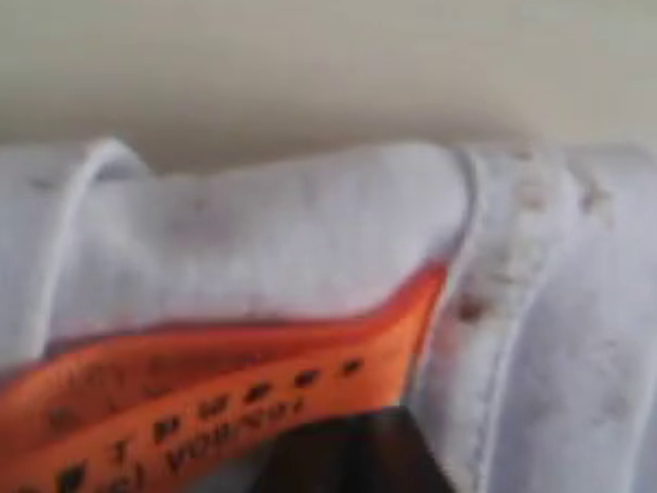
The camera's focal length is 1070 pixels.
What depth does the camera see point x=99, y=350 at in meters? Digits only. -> 0.100
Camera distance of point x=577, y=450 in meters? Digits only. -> 0.120
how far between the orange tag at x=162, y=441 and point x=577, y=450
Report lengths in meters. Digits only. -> 0.048
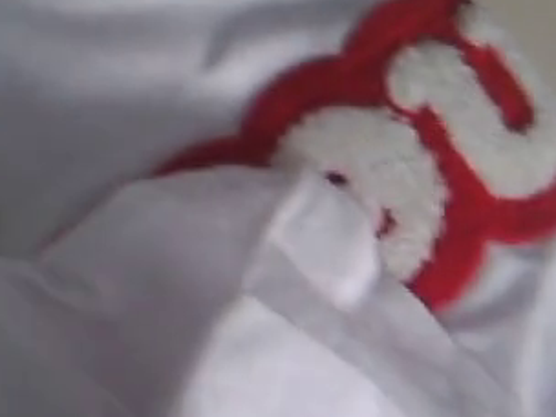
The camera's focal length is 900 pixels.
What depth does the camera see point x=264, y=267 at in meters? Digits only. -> 0.194
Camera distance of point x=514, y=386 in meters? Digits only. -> 0.225
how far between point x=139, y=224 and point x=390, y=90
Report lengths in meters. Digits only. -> 0.074
